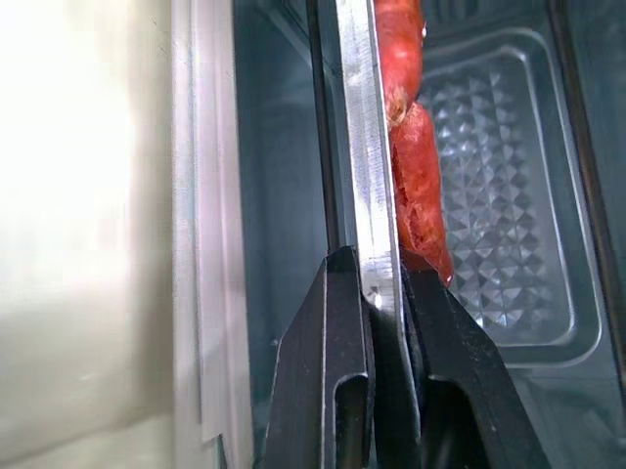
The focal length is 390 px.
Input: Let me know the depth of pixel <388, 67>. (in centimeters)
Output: Roughly 9.3cm
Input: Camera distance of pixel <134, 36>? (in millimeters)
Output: Roughly 154mm
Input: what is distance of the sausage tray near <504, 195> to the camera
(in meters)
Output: Roughly 0.266m
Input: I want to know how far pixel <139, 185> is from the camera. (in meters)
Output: Roughly 0.145m
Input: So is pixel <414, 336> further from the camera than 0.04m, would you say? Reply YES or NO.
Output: YES
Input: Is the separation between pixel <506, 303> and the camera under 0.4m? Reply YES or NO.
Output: YES
